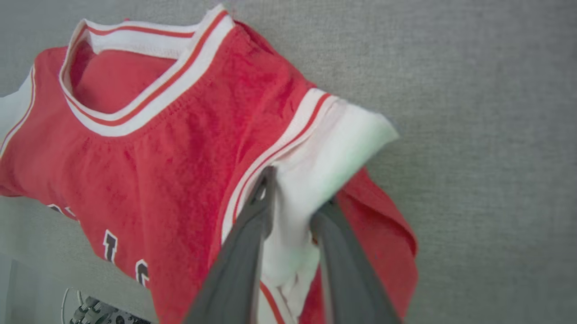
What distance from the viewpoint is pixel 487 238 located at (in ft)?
0.354

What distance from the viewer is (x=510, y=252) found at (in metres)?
0.104

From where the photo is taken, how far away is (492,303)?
105 millimetres

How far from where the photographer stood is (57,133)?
0.576 ft

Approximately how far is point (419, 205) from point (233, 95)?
12.4 centimetres

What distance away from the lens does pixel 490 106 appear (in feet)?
0.360

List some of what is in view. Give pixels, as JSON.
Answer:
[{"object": "white sleeve", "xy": [325, 149]}]

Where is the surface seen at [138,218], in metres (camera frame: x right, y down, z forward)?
(-0.100, 0.040, 0.146)

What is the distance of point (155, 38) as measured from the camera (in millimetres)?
153

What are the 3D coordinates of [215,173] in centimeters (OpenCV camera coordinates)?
(-4.6, 0.9, 14.0)

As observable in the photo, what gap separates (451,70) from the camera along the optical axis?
0.378ft

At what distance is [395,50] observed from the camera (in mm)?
123

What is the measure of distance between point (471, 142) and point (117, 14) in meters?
0.287

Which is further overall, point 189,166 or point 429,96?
point 189,166

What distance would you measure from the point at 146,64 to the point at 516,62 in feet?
0.739

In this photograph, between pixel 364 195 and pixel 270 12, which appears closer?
pixel 364 195

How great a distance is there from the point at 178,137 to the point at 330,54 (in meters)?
0.107
